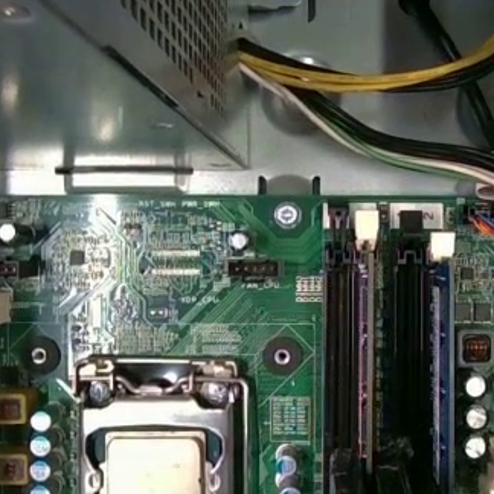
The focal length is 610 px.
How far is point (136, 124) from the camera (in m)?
0.120
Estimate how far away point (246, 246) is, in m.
0.183
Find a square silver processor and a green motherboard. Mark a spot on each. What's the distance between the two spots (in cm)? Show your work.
Square silver processor: pixel (154, 471), depth ≈ 17.9 cm
Green motherboard: pixel (66, 354), depth ≈ 18.5 cm
Difference in the image plane ≈ 4.5 cm
Depth difference = 18.5 - 17.9 = 0.6 cm
Total distance = √(difference in the image plane² + depth difference²) = √(4.5² + 0.6²) = 4.5 cm
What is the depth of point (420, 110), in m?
0.193
